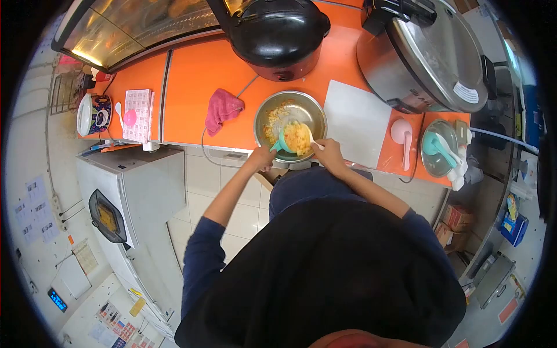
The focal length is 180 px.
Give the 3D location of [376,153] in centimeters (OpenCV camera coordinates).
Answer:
(36.6, -9.3, 59.5)

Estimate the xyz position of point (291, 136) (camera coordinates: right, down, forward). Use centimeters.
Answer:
(4.1, -13.9, 56.9)

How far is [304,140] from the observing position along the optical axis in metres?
0.58

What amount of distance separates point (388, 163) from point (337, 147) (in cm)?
31.0

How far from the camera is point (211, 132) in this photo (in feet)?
2.13

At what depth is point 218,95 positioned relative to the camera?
61.3 cm

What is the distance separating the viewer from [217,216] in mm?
395

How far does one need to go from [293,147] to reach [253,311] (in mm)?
482

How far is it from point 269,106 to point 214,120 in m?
0.22

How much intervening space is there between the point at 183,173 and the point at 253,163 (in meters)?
1.46

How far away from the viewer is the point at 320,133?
562 mm

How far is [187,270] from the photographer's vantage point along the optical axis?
0.29 m

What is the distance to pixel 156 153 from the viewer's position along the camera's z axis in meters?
1.36

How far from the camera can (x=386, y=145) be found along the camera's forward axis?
580 millimetres

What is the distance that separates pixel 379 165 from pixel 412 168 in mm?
181

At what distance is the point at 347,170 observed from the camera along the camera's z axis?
0.41m

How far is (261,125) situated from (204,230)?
0.39 metres

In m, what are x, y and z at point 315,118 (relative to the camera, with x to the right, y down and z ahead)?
(0.125, -0.205, 0.571)
